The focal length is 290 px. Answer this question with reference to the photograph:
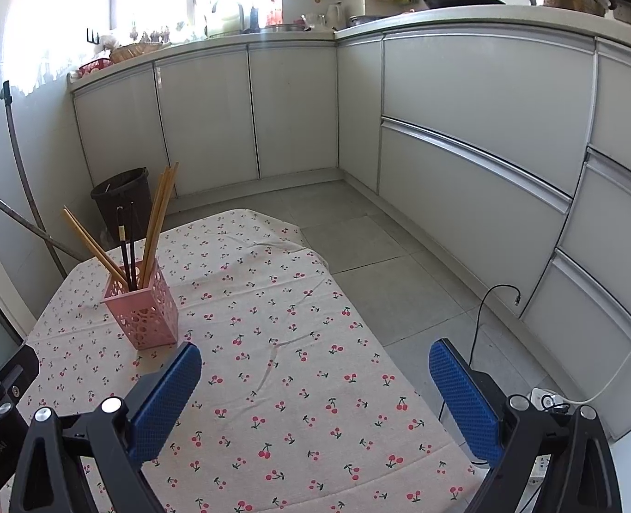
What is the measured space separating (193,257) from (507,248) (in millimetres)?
679

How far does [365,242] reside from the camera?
993 millimetres

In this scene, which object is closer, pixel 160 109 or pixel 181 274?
pixel 181 274

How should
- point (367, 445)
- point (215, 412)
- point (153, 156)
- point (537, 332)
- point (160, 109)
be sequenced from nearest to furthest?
point (367, 445), point (215, 412), point (537, 332), point (160, 109), point (153, 156)

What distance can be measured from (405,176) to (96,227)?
4.100 feet

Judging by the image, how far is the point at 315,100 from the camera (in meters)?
1.161

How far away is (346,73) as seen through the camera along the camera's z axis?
104.3 centimetres

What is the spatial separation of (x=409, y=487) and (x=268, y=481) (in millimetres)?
133

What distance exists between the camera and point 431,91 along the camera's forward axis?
0.647 metres

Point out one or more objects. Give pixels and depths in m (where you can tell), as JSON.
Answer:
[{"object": "power strip", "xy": [547, 400]}, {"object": "cloth", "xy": [298, 376], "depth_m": 0.304}, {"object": "holder", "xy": [145, 312], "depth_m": 0.302}]

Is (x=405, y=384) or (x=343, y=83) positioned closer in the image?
(x=405, y=384)

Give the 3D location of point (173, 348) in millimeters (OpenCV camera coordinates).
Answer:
(-191, 122, 335)

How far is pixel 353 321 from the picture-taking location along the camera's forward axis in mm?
370

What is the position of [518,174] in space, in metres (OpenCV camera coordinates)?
(0.431, -0.180, 0.477)

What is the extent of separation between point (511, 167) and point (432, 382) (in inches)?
19.84

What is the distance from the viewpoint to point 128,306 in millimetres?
286

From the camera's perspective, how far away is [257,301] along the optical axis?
407 millimetres

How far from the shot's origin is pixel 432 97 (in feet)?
2.141
